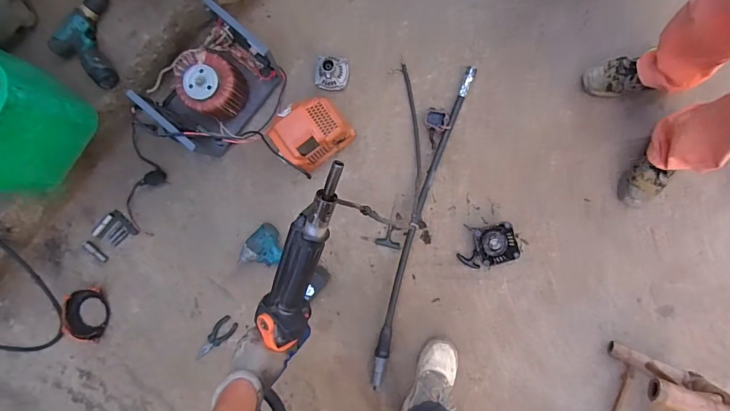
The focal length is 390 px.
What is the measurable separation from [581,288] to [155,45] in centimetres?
131.1

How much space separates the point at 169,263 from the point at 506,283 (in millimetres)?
963

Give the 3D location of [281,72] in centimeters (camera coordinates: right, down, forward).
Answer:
(-22.9, -36.7, 106.8)

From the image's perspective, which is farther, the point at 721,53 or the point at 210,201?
the point at 210,201

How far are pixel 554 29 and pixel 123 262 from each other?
4.534ft

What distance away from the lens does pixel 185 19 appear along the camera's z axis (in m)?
1.01

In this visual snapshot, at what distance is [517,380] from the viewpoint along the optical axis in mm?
1090

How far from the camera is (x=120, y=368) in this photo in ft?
3.80

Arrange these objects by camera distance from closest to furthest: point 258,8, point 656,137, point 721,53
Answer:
point 721,53, point 656,137, point 258,8

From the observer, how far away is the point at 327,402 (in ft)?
3.75

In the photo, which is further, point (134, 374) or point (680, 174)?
point (134, 374)

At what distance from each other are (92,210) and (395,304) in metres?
0.90

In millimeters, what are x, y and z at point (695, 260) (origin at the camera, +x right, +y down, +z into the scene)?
(899, 150, 1051)

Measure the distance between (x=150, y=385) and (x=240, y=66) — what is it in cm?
96.1

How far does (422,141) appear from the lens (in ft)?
3.54

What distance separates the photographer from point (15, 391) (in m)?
1.18

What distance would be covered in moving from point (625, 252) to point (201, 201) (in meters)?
1.19

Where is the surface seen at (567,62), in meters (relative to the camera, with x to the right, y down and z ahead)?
(0.564, -0.398, 1.068)

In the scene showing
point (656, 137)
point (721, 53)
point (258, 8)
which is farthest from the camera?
point (258, 8)

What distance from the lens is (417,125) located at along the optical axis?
3.535 ft

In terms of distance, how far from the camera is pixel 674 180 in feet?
3.43

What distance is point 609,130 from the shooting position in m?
1.06
